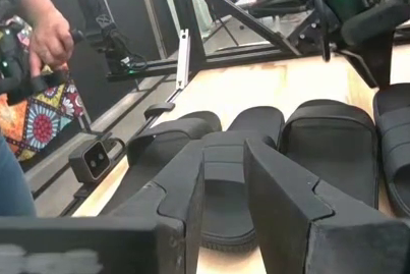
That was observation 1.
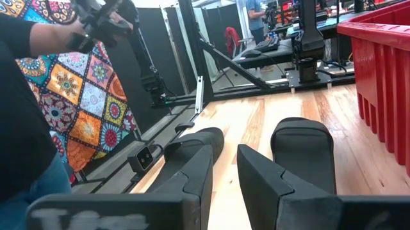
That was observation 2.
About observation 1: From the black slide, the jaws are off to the left as seen in the photo.
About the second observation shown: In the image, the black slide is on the right.
